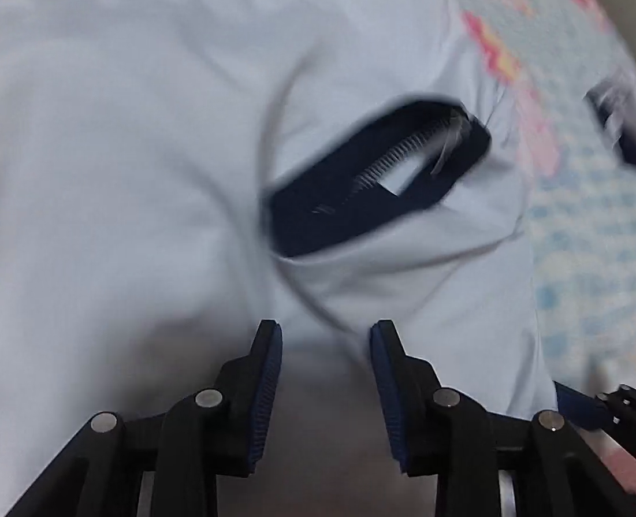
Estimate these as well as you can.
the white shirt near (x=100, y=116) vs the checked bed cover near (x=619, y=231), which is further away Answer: the checked bed cover
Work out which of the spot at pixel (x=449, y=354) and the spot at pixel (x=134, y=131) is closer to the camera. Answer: the spot at pixel (x=134, y=131)
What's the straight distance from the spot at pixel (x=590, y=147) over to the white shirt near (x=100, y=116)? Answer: roughly 0.410m
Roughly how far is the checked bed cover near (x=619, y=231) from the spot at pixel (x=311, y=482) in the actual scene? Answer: roughly 0.348m
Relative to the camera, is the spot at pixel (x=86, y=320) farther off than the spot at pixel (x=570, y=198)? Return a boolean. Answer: false
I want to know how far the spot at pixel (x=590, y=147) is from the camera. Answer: roughly 0.279m
